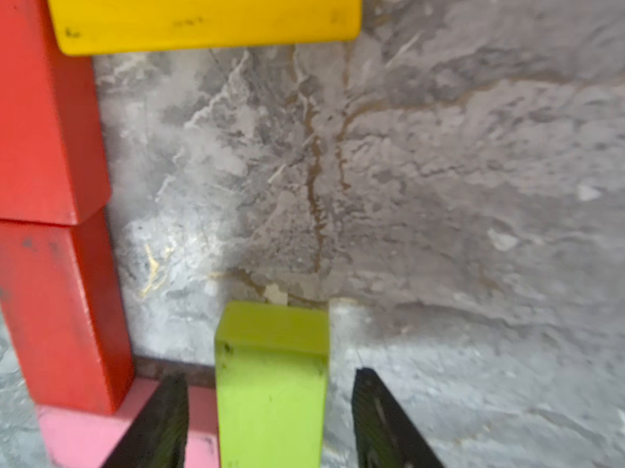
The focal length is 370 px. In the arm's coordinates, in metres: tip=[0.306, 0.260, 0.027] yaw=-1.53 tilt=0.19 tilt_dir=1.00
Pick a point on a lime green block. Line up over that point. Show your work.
Lime green block: at (270, 342)
Going straight down, the gripper lands at: (277, 389)
Error right in the picture: about -0.002 m
Error up in the picture: about 0.013 m
Picture right, in the arm's axes = (cos(yaw), sin(yaw)) = (cos(-1.53), sin(-1.53)) = (0.041, -0.999)
Picture up, in the arm's axes = (-sin(yaw), cos(yaw)) = (0.999, 0.041)
Move = error right * picture right + error up * picture up = -0.002 * (0.041, -0.999) + 0.013 * (0.999, 0.041) = (0.013, 0.003) m
Goal = tip + move = (0.306, 0.260) + (0.013, 0.003) = (0.319, 0.263) m
Distance to move = sqrt(0.013^2 + 0.003^2) = 0.013 m
Lined up before moving (within 0.02 m)? 0.013 < 0.02, so yes
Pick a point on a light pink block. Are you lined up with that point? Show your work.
Light pink block: at (81, 437)
Going straight down, the gripper lands at: (277, 389)
Error right in the picture: about -0.062 m
Error up in the picture: about -0.030 m
Picture right, in the arm's axes = (cos(yaw), sin(yaw)) = (cos(-1.53), sin(-1.53)) = (0.041, -0.999)
Picture up, in the arm's axes = (-sin(yaw), cos(yaw)) = (0.999, 0.041)
Move = error right * picture right + error up * picture up = -0.062 * (0.041, -0.999) + (-0.030) * (0.999, 0.041) = (-0.033, 0.061) m
Goal = tip + move = (0.306, 0.260) + (-0.033, 0.061) = (0.273, 0.321) m
Distance to move = sqrt((-0.033)^2 + 0.061^2) = 0.069 m
Lined up (within 0.02 m)? 0.069 >= 0.02, so no
